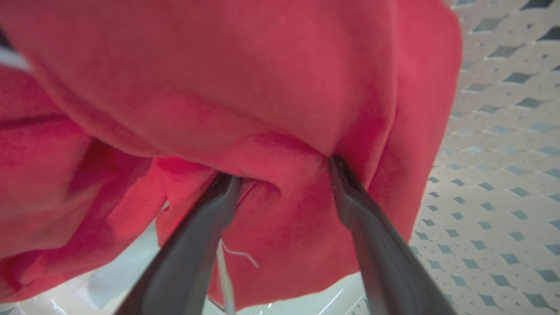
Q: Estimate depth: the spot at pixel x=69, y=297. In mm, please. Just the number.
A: 125
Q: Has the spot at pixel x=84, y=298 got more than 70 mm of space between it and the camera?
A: yes
